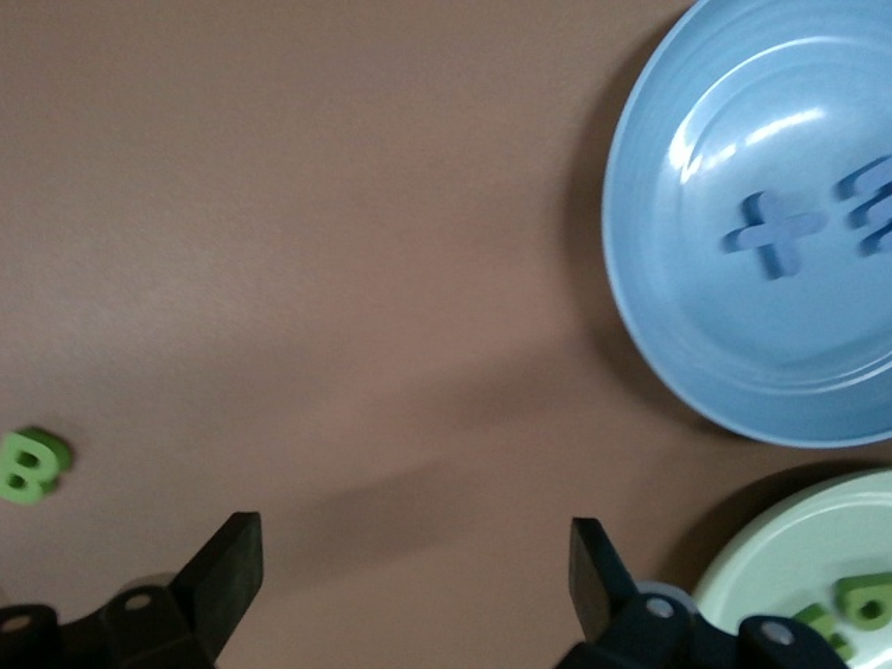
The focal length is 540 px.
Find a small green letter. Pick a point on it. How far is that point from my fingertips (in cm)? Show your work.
Where the fingertips would meet: at (416, 544), depth ≈ 16.4 cm
Small green letter: at (35, 456), depth ≈ 24.1 cm
Forward = object depth - fingertip depth = 24.1 - 16.4 = 7.7 cm
Right of the fingertips ≈ -17.7 cm
Down from the fingertips ≈ -1.0 cm
Distance = sqrt(forward^2 + right^2 + down^2) = sqrt(7.7^2 + (-17.7)^2 + (-1.0)^2) = 19.3 cm
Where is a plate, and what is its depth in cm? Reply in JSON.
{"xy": [747, 212], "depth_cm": 22.8}
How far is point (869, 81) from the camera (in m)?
0.22
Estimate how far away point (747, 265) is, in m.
0.23
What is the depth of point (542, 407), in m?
0.24
